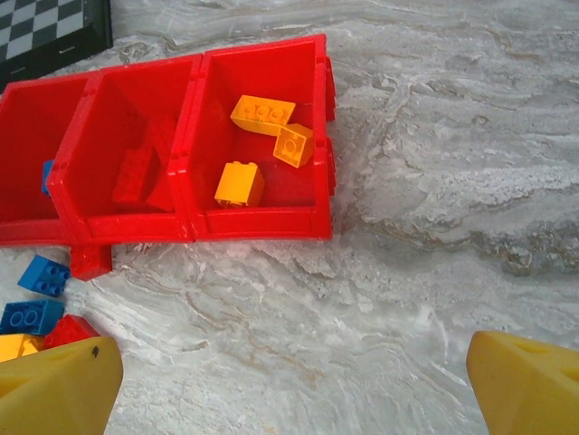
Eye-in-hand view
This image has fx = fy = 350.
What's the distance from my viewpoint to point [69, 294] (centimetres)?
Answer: about 35.3 centimetres
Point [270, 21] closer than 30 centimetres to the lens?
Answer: no
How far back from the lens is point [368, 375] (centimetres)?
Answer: about 26.3 centimetres
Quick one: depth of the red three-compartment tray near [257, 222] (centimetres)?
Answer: about 29.4 centimetres
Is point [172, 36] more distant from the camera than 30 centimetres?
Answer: yes
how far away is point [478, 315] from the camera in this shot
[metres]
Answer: about 0.264 metres
